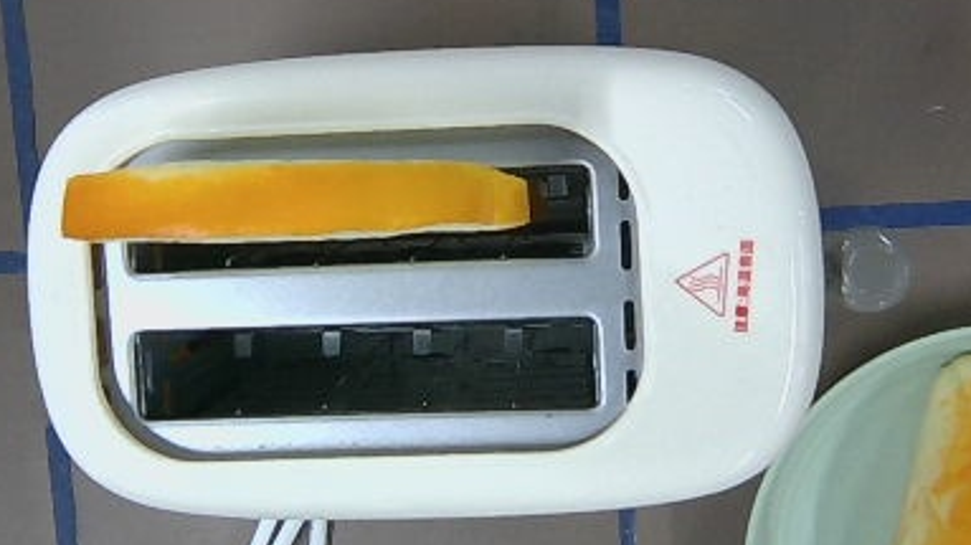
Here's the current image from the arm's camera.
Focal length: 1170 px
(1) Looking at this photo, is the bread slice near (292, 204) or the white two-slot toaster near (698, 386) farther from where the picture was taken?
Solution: the white two-slot toaster
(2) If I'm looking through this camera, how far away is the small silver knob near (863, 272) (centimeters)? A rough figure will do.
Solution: 33 cm
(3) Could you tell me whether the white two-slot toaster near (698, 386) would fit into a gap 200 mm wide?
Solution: yes
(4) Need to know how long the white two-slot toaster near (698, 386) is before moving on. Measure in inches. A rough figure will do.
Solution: 9 in
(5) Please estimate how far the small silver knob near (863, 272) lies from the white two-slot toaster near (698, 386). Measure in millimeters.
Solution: 61 mm
